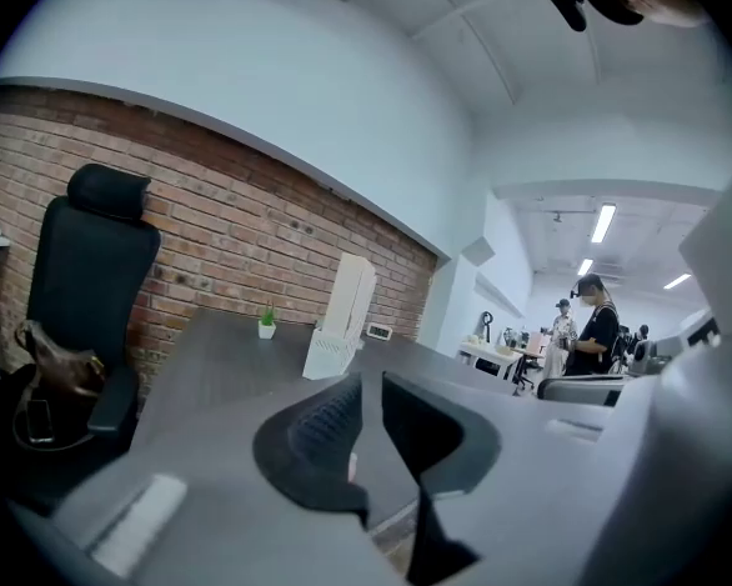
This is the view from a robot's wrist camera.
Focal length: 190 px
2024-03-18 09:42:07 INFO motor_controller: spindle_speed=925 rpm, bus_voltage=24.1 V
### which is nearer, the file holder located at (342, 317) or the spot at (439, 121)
The file holder located at (342, 317).

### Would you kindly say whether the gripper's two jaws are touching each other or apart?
The gripper's two jaws are apart, with a gap between them.

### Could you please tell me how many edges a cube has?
A cube has 12 edges.

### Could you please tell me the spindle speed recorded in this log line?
The recorded spindle speed is 925 rpm.

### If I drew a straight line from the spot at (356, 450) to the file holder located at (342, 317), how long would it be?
27.0 cm.

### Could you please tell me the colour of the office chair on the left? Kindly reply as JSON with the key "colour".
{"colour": "black"}

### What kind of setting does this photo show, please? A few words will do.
An indoor office space

